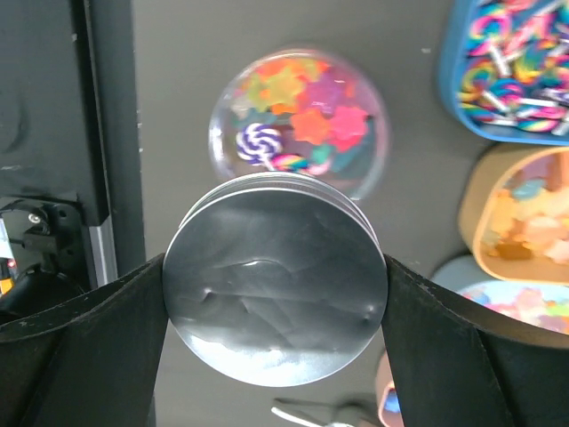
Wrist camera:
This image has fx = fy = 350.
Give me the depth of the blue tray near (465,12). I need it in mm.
185 millimetres
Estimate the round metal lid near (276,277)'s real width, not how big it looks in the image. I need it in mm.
81 millimetres
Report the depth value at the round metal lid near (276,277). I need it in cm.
12.2 centimetres
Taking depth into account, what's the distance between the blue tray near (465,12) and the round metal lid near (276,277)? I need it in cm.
17.7 centimetres
